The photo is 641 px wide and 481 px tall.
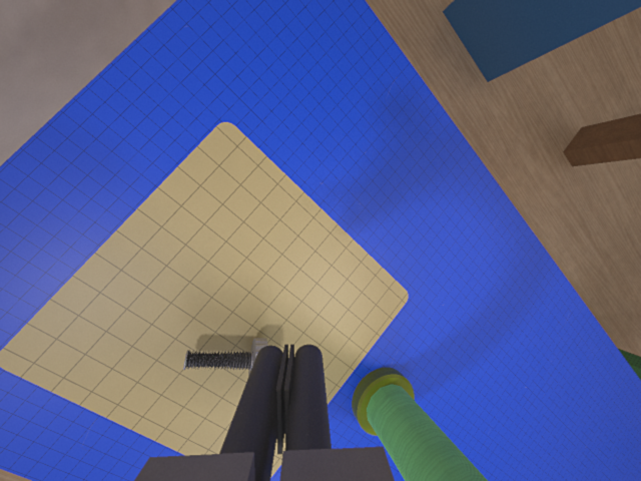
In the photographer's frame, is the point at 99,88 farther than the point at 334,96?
No

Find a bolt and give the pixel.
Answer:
(225, 358)

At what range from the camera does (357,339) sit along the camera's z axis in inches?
14.61

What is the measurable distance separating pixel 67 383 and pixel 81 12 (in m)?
0.608

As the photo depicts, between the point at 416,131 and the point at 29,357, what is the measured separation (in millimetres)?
490

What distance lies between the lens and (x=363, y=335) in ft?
1.225

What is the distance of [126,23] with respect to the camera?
1.911 feet

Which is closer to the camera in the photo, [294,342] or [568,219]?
[294,342]

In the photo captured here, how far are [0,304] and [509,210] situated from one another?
0.625 meters

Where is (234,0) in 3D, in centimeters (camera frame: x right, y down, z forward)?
(-8.8, -24.7, 28.2)

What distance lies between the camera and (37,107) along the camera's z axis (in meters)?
0.556

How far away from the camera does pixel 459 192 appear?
396 millimetres

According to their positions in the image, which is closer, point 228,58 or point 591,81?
point 228,58

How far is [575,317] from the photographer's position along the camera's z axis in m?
0.509

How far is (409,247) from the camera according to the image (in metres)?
0.381

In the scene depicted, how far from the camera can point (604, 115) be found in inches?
66.95

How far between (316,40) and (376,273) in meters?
0.288

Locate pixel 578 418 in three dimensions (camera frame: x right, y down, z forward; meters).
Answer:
(0.515, 0.355, 0.548)
